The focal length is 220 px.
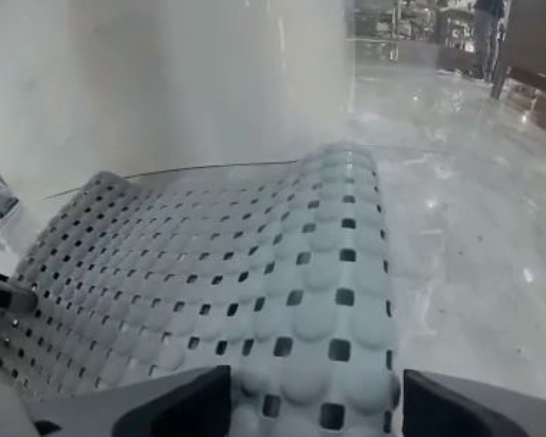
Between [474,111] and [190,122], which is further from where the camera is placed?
[474,111]

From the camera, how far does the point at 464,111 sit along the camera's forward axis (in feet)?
1.604

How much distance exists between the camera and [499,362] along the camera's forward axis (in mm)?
73

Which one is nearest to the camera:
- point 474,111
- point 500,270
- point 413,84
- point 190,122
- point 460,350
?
point 460,350

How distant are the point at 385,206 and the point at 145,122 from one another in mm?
394

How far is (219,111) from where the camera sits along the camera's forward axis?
1.016 ft

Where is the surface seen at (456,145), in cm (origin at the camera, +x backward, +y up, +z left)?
(-30.7, 14.9, -31.7)

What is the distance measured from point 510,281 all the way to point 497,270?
0.59 inches

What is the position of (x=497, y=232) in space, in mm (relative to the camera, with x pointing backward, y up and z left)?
(-153, -1, -229)

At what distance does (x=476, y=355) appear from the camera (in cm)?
8.4

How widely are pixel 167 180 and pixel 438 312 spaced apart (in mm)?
415

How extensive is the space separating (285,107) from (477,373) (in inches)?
13.34

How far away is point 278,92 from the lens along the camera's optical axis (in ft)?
0.902

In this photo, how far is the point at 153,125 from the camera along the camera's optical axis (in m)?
0.353

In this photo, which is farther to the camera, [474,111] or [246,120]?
[474,111]

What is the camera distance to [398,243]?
17.1 cm

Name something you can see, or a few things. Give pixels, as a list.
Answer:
- mat (217, 282)

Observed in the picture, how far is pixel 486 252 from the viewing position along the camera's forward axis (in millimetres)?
140
